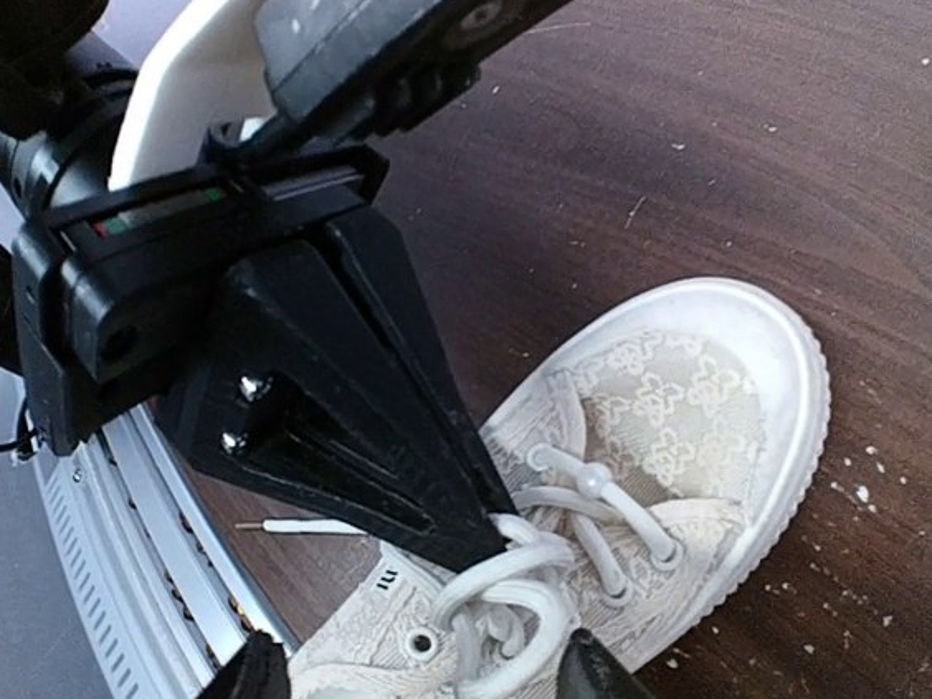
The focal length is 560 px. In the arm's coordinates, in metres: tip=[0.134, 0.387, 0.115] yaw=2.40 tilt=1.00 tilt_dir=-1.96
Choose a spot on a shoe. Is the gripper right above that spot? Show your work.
Shoe: at (658, 450)
Spot straight below the gripper: (492, 653)
Gap right in the image ≈ 0.042 m
Gap up in the image ≈ 0.053 m
Image right, in the arm's axes = (cos(yaw), sin(yaw)) = (cos(2.40), sin(2.40)) = (-0.737, 0.675)
Image up, in the arm's axes = (-sin(yaw), cos(yaw)) = (-0.675, -0.737)
Move = gap right × image right + gap up × image up = 0.042 × (-0.737, 0.675) + 0.053 × (-0.675, -0.737) = (-0.067, -0.011) m
New position = tip + move = (0.134, 0.387) + (-0.067, -0.011) = (0.067, 0.376) m
Distance to move = √((-0.067)² + (-0.011)²) = 0.068 m
Lined up (within 0.02 m)? 0.068 ≥ 0.02, so no
